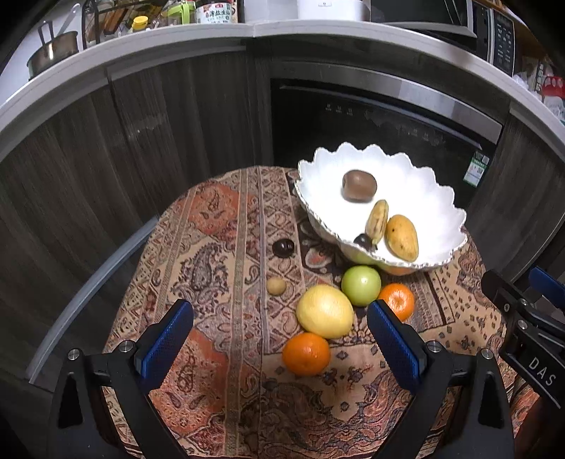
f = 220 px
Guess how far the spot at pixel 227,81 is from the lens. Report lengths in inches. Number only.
16.5
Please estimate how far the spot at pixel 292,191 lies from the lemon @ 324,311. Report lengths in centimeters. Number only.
25.1
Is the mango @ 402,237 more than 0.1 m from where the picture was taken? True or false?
True.
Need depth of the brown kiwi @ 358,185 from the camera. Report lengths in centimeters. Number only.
33.1
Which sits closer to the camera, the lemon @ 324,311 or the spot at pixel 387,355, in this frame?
spot at pixel 387,355
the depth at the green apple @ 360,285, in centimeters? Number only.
22.4
